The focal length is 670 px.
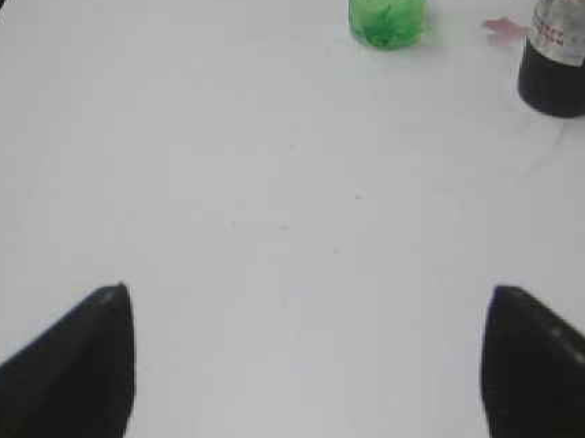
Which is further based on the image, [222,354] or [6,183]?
[6,183]

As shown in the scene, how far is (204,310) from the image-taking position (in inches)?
16.59

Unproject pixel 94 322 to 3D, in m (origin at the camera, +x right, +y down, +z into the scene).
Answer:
(-0.030, 0.015, 0.103)

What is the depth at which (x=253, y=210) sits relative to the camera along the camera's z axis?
468 mm

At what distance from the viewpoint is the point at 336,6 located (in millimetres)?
616

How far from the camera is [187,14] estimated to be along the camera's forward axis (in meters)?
0.62

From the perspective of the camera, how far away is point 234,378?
0.39m

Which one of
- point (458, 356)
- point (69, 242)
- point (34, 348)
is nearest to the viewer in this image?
point (34, 348)

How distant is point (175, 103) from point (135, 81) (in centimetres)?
4.7

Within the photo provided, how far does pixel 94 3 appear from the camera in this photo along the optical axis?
0.64 meters

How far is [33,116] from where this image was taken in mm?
539

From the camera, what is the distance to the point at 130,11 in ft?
2.05

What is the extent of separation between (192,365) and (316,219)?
0.420 ft

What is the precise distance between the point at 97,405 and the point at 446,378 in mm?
311

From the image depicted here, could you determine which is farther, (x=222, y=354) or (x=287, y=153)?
(x=287, y=153)

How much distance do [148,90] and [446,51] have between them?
256 mm

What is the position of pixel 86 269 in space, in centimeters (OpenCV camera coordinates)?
(-13.4, 3.3, 44.4)

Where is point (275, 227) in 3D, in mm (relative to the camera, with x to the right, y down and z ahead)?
(-12, 5, 458)

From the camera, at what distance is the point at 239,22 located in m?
0.61

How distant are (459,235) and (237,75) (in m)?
0.23

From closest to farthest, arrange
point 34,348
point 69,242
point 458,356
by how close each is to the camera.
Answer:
point 34,348 < point 458,356 < point 69,242

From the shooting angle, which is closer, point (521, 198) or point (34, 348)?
point (34, 348)
